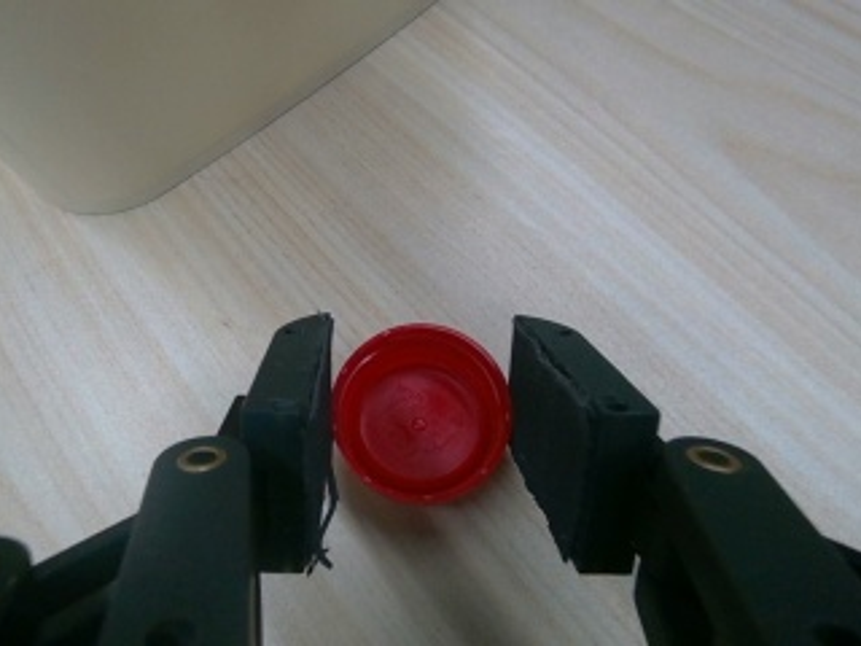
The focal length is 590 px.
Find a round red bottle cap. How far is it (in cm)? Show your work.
Position in the image: (421, 383)
Opposite edges: (422, 324), (422, 501)
Size in the image = 501 - 324 = 177 px
Actual size ≈ 3.0 cm
Depth = focal length · actual size / size in the image = 590 · 3.0 / 177 = 10.0 cm
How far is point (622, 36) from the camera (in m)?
0.15
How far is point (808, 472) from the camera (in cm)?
10.9
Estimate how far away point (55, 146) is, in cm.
12.1
